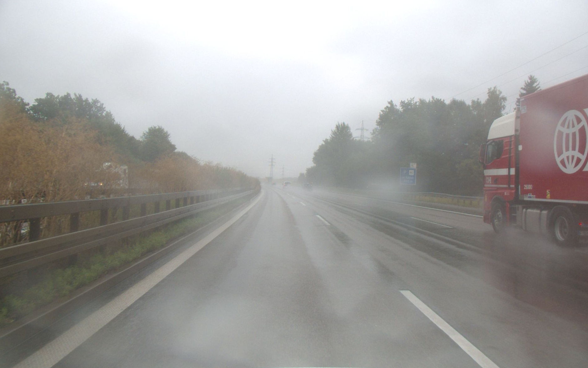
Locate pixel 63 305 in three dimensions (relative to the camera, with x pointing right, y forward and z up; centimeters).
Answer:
(-267, 588, -134)

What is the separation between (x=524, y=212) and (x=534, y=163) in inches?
57.9

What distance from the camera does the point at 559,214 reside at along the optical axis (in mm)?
11701

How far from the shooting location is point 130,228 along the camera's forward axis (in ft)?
33.1

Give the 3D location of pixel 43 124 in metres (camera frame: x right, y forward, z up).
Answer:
(-4.88, 9.85, 1.11)

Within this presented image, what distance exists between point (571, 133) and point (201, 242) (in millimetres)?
9663

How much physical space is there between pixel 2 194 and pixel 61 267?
1955mm

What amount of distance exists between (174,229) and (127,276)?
5.61 meters

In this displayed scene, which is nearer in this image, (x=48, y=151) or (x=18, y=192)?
(x=18, y=192)

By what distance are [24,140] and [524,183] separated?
13139 millimetres

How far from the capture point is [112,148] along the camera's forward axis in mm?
11137

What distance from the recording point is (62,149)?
9911 mm

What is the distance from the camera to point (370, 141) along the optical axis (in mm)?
63889

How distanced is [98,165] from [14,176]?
6.93 feet

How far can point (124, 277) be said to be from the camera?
779 cm

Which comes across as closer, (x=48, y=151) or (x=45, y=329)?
(x=45, y=329)

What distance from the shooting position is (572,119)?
12.4m

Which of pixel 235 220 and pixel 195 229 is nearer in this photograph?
pixel 195 229

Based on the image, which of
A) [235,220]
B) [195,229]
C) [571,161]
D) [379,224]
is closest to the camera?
[571,161]

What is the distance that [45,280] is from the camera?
22.1 ft

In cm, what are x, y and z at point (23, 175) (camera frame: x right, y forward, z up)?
(-371, 694, 11)

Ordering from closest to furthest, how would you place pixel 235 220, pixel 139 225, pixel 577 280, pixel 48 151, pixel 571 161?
pixel 48 151 < pixel 139 225 < pixel 577 280 < pixel 571 161 < pixel 235 220

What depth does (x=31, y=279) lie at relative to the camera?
6802 mm
